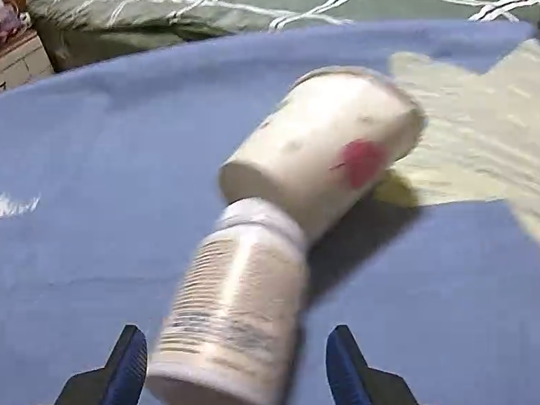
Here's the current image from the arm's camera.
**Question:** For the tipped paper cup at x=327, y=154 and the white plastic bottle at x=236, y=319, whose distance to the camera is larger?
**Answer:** the tipped paper cup

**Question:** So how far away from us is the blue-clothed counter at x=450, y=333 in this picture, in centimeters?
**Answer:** approx. 16.0 cm

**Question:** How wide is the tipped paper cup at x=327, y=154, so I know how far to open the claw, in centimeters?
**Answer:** approx. 5.7 cm

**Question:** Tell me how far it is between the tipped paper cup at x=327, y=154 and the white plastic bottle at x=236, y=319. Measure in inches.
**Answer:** approx. 3.2 in

